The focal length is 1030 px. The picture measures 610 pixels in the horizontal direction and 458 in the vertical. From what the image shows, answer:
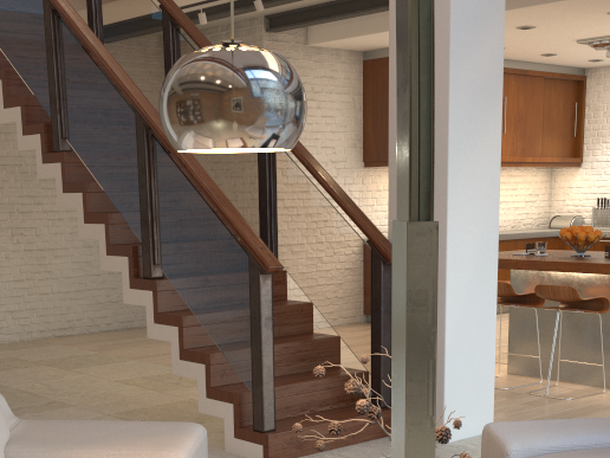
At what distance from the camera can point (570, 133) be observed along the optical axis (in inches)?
514

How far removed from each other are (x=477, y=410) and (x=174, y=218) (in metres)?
2.06

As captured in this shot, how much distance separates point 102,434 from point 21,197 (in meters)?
6.85

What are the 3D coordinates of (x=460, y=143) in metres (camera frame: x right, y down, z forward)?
(0.84, -0.44, 5.75)

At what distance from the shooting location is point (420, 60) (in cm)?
51

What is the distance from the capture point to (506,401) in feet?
22.7

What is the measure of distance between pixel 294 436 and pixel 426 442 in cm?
508

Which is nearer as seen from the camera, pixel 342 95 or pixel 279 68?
pixel 279 68

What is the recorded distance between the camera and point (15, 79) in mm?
7395

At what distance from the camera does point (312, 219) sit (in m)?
6.44

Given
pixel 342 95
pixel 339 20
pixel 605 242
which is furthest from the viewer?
pixel 605 242

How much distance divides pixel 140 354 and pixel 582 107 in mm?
6669

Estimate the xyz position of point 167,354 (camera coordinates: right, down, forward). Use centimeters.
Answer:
(-125, 112, 929)

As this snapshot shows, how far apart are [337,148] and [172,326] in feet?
17.6

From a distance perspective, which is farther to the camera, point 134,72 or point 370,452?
point 134,72

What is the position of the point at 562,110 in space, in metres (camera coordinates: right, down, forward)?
(3.09, -1.37, 12.93)

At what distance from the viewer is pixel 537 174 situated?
13.3 meters

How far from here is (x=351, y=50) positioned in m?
11.1

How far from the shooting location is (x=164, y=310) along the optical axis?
6.11 meters

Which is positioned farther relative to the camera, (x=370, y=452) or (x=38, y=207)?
(x=38, y=207)

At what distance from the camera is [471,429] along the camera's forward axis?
590 cm

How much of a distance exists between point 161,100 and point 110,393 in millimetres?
5474

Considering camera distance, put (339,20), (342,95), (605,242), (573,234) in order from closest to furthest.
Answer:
(573,234), (339,20), (342,95), (605,242)
